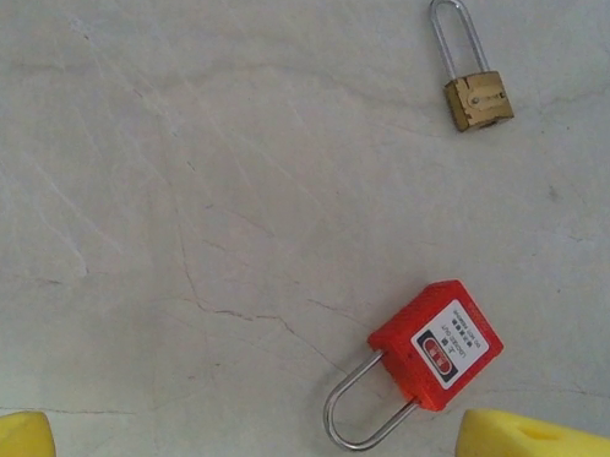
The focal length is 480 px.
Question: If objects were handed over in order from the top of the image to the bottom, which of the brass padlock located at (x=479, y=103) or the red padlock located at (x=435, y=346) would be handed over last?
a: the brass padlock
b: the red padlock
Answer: b

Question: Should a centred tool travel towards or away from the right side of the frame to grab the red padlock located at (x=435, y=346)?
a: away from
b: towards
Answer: b

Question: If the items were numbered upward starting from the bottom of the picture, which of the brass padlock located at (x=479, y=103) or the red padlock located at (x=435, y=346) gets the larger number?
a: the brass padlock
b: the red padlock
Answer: a

